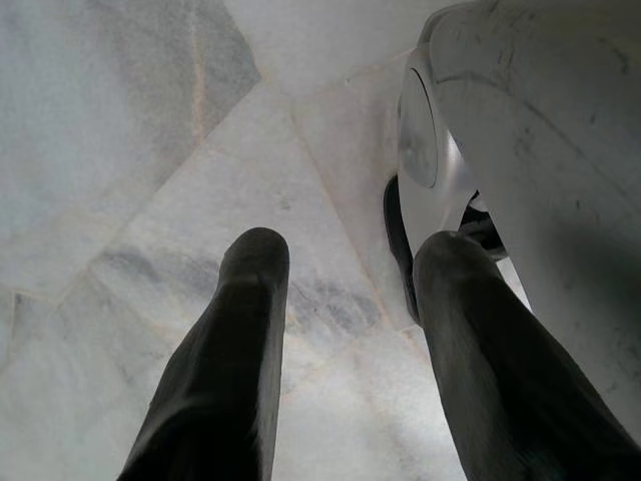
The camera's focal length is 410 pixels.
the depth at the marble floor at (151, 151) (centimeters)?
52.7 cm
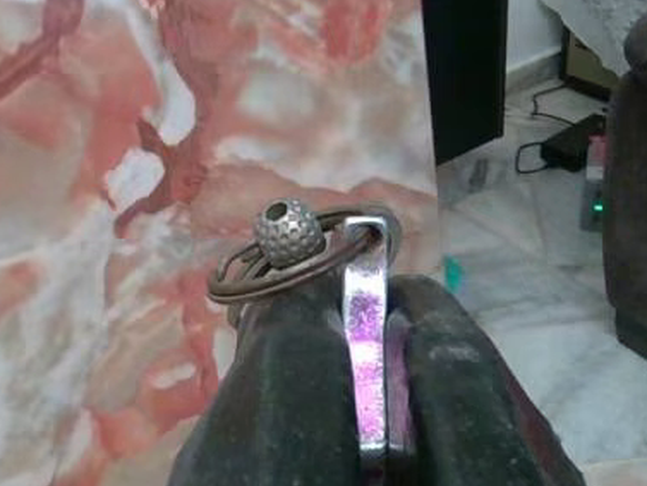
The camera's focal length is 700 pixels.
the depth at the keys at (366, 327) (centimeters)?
8.3 cm
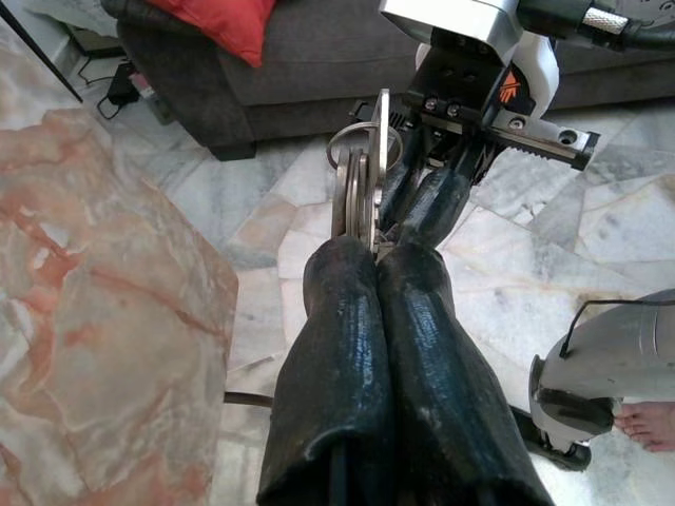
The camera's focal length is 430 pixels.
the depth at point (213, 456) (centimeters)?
66.6 cm
